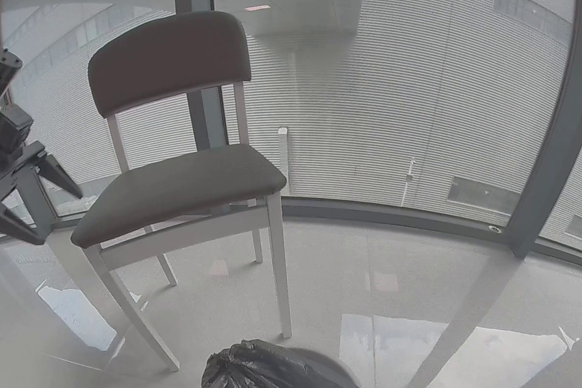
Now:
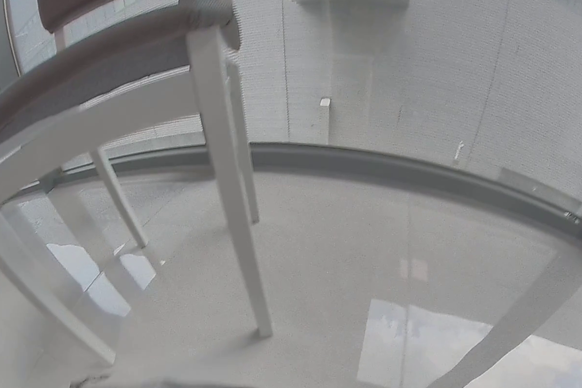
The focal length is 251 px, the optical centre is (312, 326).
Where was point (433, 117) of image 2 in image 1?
[381, 170]
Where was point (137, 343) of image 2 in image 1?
[196, 353]
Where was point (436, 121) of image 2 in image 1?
[383, 172]
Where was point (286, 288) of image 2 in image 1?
[294, 307]
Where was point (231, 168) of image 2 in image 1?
[280, 247]
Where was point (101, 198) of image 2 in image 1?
hidden
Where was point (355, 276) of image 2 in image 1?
[337, 295]
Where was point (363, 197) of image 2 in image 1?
[335, 236]
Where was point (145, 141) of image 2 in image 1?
hidden
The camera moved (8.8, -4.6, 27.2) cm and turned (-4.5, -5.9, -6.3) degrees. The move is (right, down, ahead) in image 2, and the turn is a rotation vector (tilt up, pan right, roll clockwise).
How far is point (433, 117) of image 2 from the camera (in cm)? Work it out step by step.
Same point in image 1: (381, 170)
Lens distortion: too large to triangulate
Depth ≈ 63.2 cm
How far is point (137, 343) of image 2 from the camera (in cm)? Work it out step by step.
Same point in image 1: (196, 353)
Lens distortion: too large to triangulate
Depth ≈ 44.7 cm
